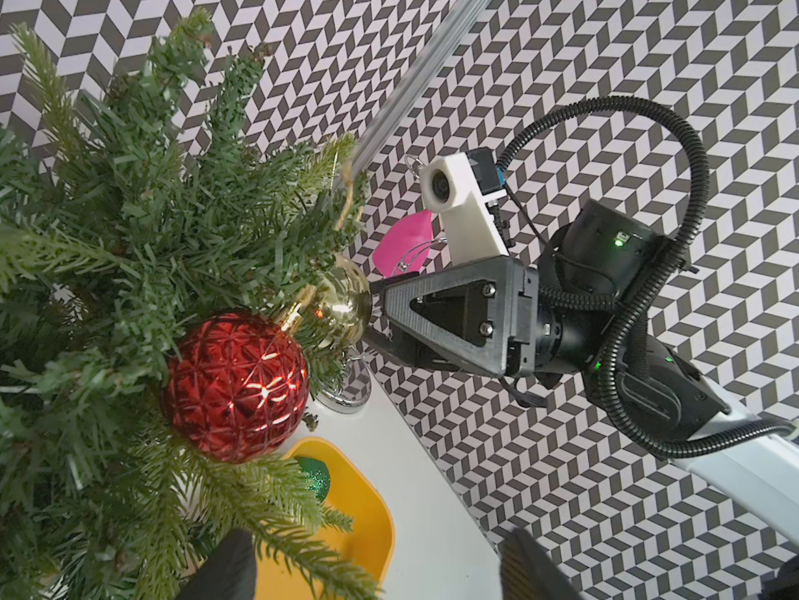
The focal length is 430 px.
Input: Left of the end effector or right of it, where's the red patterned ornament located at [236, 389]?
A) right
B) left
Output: B
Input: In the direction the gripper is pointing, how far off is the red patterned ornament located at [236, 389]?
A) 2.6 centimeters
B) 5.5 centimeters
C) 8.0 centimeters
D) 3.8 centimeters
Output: B
